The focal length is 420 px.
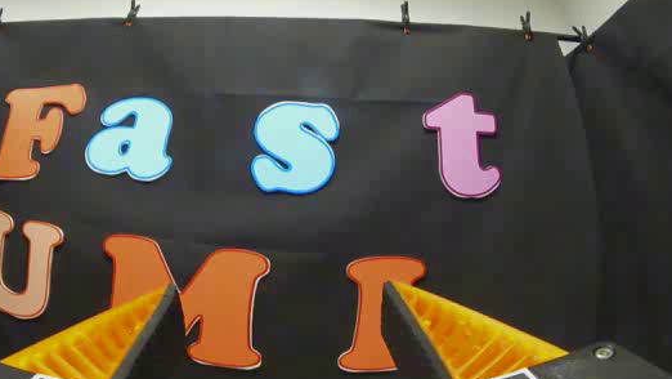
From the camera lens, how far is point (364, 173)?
90.2 centimetres

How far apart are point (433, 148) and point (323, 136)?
247 mm

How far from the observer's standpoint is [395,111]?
95.3cm

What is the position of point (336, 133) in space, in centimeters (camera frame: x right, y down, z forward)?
(0.3, -14.0, 92.6)

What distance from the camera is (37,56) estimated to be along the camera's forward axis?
852 millimetres

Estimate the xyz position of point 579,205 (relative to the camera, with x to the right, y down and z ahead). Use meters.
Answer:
(0.606, 0.063, 0.925)

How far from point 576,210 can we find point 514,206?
18.1 cm

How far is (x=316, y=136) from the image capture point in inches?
36.14

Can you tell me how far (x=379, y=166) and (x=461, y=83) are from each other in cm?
33.0

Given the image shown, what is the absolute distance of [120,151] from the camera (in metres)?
0.853

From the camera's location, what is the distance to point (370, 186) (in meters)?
0.893

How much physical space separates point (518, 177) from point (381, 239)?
1.210 feet

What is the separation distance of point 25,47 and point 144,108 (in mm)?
435

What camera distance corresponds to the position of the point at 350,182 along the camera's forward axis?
896mm

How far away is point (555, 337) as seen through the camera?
2.771 ft

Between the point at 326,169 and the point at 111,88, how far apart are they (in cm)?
56.5

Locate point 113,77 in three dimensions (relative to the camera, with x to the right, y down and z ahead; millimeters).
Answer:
(-541, -305, 906)

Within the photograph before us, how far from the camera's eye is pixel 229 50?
0.977m
